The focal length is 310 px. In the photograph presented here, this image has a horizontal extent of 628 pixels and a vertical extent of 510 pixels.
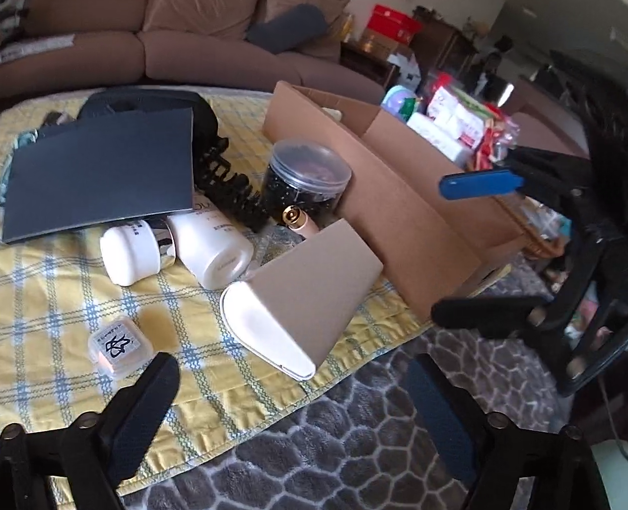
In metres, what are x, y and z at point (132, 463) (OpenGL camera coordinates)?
(-0.050, -0.057, -0.059)

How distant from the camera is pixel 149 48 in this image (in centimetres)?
72.7

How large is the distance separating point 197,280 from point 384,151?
451 millimetres

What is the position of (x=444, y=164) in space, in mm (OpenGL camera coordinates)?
(214, 149, -458)

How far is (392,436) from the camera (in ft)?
0.59

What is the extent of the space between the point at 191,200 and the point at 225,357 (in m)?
0.10

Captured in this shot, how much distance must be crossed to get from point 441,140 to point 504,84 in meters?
3.28

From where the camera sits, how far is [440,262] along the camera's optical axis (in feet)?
0.85

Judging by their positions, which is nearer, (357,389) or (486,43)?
(357,389)

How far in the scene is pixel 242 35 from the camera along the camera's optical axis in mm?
1183

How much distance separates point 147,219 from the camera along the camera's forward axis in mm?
186

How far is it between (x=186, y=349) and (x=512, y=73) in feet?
13.81

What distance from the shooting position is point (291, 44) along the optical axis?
1.26m

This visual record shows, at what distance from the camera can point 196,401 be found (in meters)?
0.15

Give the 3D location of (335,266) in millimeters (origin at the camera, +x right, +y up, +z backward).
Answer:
(15, -8, -213)

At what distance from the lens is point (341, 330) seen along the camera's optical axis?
6.87 inches

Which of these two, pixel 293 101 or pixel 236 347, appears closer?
pixel 236 347

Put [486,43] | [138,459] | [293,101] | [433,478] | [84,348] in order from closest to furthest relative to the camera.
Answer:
[138,459] < [84,348] < [433,478] < [293,101] < [486,43]

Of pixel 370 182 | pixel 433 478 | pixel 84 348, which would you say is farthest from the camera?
pixel 370 182

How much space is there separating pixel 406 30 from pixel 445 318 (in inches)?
95.92

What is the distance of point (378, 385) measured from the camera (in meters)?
0.21

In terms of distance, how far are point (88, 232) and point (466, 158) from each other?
2.445 feet

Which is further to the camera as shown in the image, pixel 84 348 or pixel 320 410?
pixel 320 410
